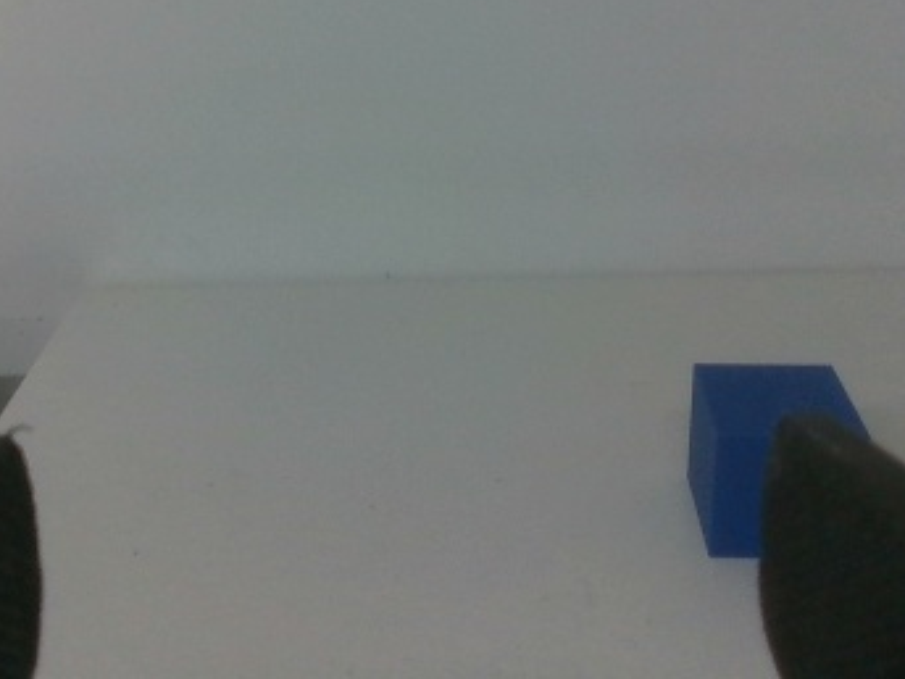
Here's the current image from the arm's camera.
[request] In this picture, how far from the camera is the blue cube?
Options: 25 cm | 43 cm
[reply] 43 cm
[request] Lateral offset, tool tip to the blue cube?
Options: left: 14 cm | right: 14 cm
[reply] right: 14 cm
